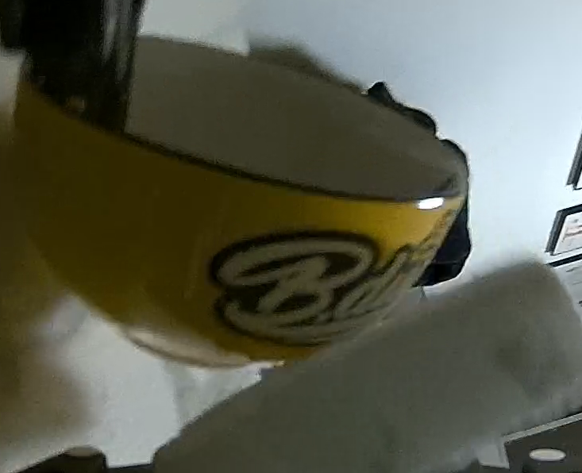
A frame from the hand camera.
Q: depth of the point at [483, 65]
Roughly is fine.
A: 133 cm.
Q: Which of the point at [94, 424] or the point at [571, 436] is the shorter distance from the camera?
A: The point at [94, 424].
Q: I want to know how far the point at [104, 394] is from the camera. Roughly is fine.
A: 15 cm.
